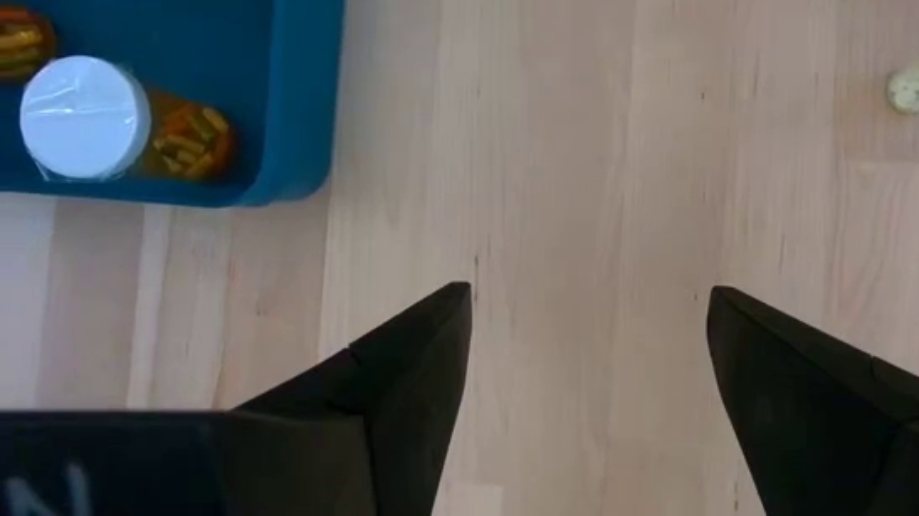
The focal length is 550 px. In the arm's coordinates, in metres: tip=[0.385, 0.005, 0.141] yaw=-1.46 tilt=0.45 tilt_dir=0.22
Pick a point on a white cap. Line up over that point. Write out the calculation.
White cap: pixel (84, 113)
Where the gripper would land: (582, 291)
Error right in the image ≈ -0.184 m
Error up in the image ≈ 0.068 m
Image right, in the arm's axes = (cos(yaw), sin(yaw)) = (cos(-1.46), sin(-1.46)) = (0.111, -0.994)
Image up, in the arm's axes = (-sin(yaw), cos(yaw)) = (0.994, 0.111)
Move = error right × image right + error up × image up = -0.184 × (0.111, -0.994) + 0.068 × (0.994, 0.111) = (0.047, 0.190) m
Target = tip + move = (0.385, 0.005) + (0.047, 0.190) = (0.432, 0.195) m
Length of the move = √(0.047² + 0.190²) = 0.196 m
Lined up to begin with (within 0.02 m)? 0.196 ≥ 0.02, so no
